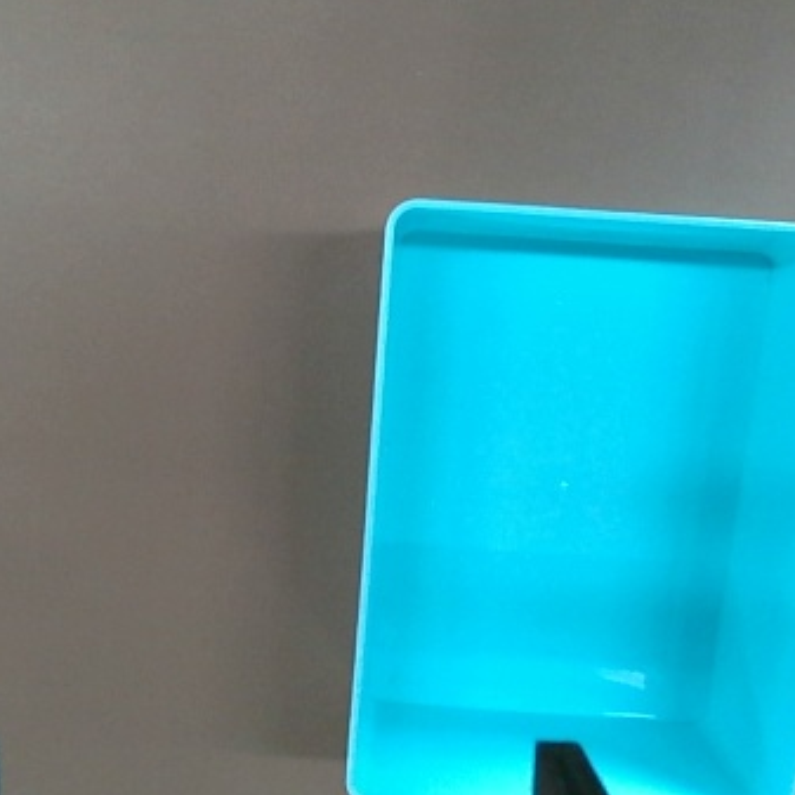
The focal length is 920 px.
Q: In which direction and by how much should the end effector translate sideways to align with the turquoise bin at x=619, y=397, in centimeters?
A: right by 18.6 cm
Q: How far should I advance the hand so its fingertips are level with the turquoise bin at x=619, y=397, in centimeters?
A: 38.9 cm
